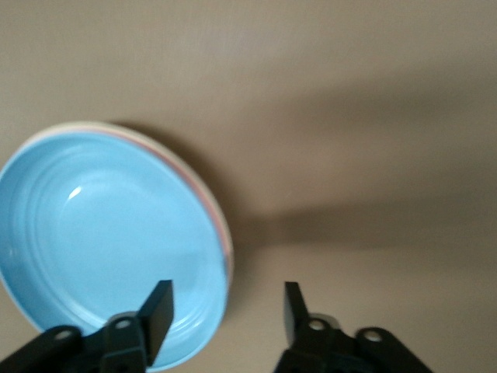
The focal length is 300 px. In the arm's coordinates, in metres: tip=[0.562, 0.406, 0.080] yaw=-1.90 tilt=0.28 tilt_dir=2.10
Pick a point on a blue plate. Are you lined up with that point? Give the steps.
Blue plate: pixel (106, 217)
Going straight down, the gripper lands at: (253, 232)
Error right in the image ≈ -0.114 m
Error up in the image ≈ 0.012 m
Image right, in the arm's axes = (cos(yaw), sin(yaw)) = (cos(-1.90), sin(-1.90)) = (-0.323, -0.946)
Image up, in the arm's axes = (-sin(yaw), cos(yaw)) = (0.946, -0.323)
Move = error right × image right + error up × image up = -0.114 × (-0.323, -0.946) + 0.012 × (0.946, -0.323) = (0.048, 0.104) m
Target = tip + move = (0.562, 0.406) + (0.048, 0.104) = (0.610, 0.510) m
Length of the move = √(0.048² + 0.104²) = 0.115 m
Lined up (within 0.02 m)? 0.115 ≥ 0.02, so no
